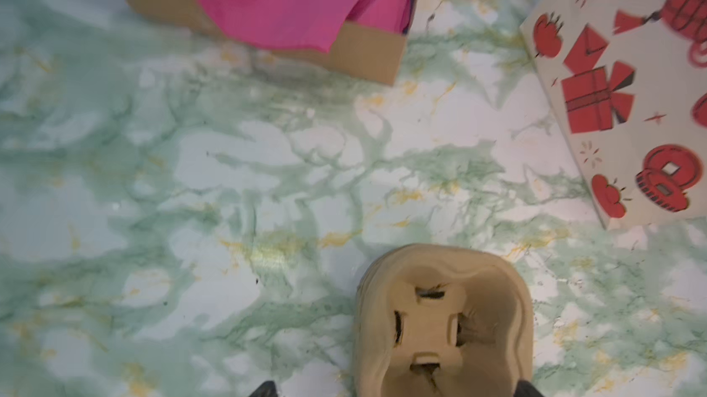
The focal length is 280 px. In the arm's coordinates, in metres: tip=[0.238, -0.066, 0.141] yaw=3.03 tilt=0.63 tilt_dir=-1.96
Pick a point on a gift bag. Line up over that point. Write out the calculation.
Gift bag: at (660, 74)
Where the gripper would land: (368, 349)
Error right in the picture ≈ 0.191 m
Error up in the picture ≈ 0.161 m
Picture right, in the arm's axes = (cos(yaw), sin(yaw)) = (cos(3.03), sin(3.03)) = (-0.994, 0.111)
Picture up, in the arm's axes = (-sin(yaw), cos(yaw)) = (-0.111, -0.994)
Move = error right · picture right + error up · picture up = 0.191 · (-0.994, 0.111) + 0.161 · (-0.111, -0.994) = (-0.208, -0.139) m
New position = tip + move = (0.238, -0.066) + (-0.208, -0.139) = (0.030, -0.205) m
Length of the move = √((-0.208)² + (-0.139)²) = 0.250 m
Lined up already (within 0.02 m)? 0.250 ≥ 0.02, so no
